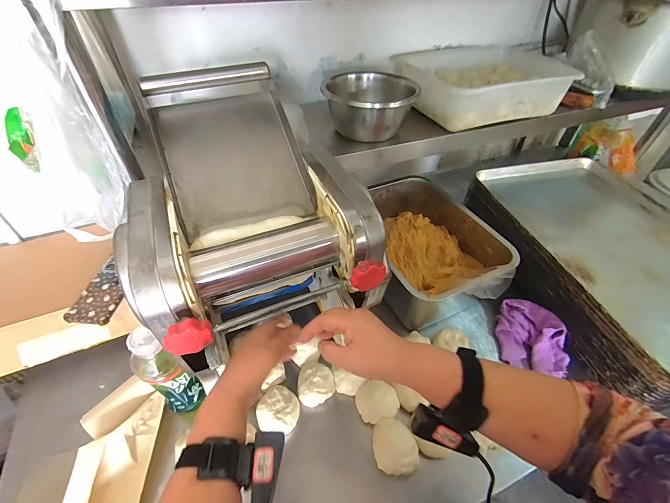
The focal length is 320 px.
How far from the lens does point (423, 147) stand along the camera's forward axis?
3.669 ft

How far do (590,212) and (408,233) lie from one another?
1.717 ft

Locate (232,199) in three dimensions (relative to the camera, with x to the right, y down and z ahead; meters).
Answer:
(-0.145, -0.073, 0.451)

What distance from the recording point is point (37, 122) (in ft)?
2.00

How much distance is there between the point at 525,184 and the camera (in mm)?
877

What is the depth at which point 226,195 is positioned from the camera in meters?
0.45

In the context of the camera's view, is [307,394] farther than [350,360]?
Yes

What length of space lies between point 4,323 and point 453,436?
0.77 meters

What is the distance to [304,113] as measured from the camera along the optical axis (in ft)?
2.26

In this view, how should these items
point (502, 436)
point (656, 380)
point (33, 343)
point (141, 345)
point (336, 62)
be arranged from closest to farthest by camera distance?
1. point (502, 436)
2. point (141, 345)
3. point (656, 380)
4. point (33, 343)
5. point (336, 62)

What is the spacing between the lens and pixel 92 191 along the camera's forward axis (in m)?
0.72

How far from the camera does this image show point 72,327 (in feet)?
1.96

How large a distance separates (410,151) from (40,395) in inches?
45.76

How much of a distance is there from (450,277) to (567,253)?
288 millimetres

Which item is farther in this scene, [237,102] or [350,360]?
[237,102]

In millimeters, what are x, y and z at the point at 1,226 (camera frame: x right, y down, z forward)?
(-753, -56, 721)

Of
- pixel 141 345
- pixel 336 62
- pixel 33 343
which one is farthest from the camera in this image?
pixel 336 62

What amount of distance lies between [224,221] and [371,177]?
720 millimetres

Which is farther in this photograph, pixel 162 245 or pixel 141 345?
pixel 141 345

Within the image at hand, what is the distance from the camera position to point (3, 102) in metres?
0.58

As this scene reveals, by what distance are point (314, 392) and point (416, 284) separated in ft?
0.96

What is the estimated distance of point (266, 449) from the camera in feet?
1.12

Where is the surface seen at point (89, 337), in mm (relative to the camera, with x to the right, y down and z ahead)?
(-468, 163, 607)
